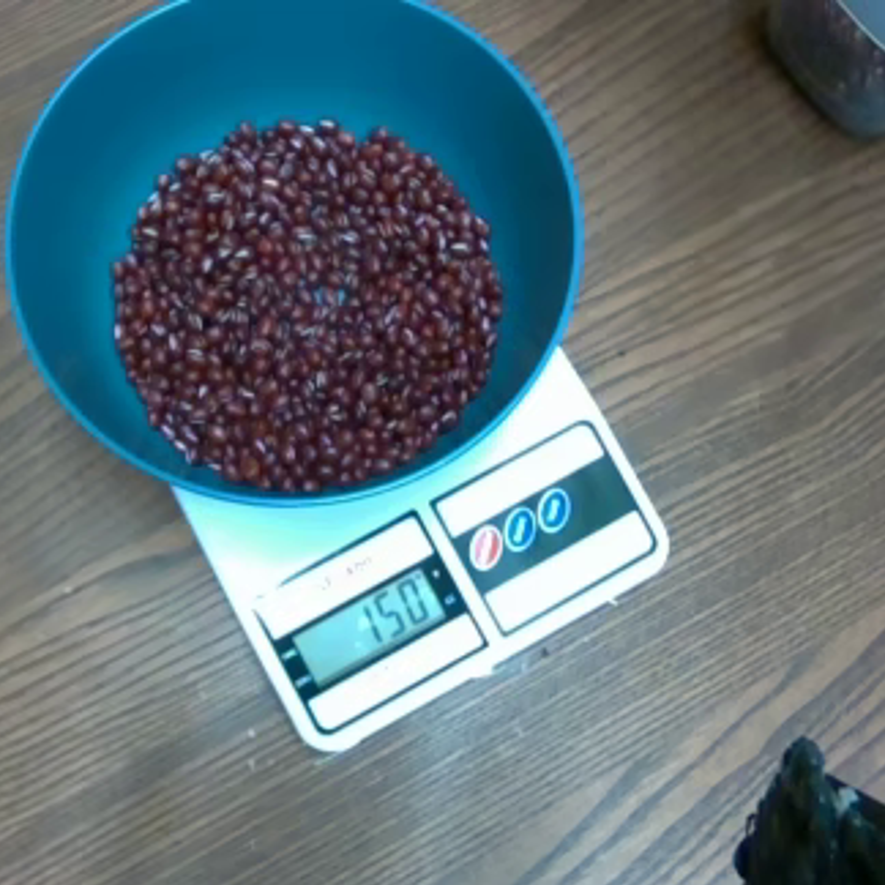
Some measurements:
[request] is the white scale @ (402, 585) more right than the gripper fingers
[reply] Yep.
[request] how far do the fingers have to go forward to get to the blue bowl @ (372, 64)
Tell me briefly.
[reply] 10 inches forward.
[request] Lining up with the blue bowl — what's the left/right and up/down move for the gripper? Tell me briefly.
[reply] Go 0 inches to the right and 3 inches up.
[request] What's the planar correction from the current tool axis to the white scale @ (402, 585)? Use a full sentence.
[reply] Move the gripper 1 inch to the right and 4 inches down.
